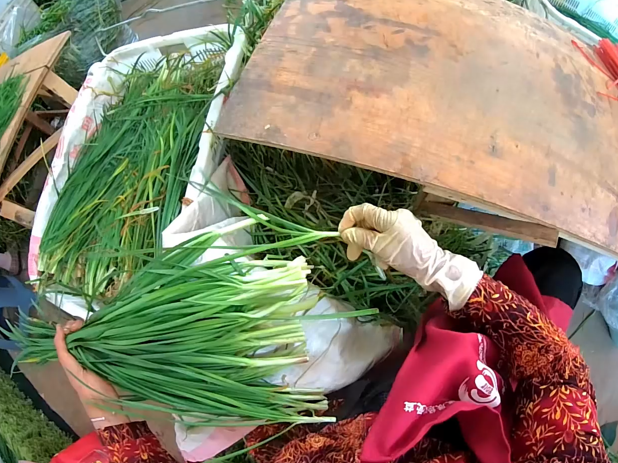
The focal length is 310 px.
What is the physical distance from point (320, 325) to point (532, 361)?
0.960 ft

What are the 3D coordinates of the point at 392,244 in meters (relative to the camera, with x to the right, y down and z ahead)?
(0.090, 0.014, 0.327)

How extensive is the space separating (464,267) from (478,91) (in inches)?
9.63

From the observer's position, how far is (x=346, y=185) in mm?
610

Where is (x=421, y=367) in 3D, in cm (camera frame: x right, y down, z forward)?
(10.6, 13.0, 25.8)

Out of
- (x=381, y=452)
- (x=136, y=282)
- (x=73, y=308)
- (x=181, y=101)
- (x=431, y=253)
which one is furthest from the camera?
(x=181, y=101)

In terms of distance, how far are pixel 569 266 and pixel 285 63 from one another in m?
0.55

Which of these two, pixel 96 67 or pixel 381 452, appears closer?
pixel 381 452

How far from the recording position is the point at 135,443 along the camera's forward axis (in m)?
0.28

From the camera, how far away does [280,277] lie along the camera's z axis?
0.32 metres

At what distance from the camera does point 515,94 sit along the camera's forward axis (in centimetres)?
33.8

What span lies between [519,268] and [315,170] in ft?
1.41

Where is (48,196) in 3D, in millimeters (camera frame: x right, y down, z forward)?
(-632, -79, 543)

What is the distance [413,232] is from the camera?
0.32 m

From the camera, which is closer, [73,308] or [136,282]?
[136,282]

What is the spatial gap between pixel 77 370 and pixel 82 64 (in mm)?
1310

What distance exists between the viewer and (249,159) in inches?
25.22

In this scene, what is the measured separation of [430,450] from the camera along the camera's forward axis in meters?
0.25

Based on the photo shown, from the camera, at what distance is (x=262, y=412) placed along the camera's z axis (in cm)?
30.1

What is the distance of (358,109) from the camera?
36.6cm

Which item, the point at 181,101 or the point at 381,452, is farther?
the point at 181,101

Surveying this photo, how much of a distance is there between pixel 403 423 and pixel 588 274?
32.23 inches

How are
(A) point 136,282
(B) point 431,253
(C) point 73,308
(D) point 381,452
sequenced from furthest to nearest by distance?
(C) point 73,308 > (A) point 136,282 > (B) point 431,253 > (D) point 381,452
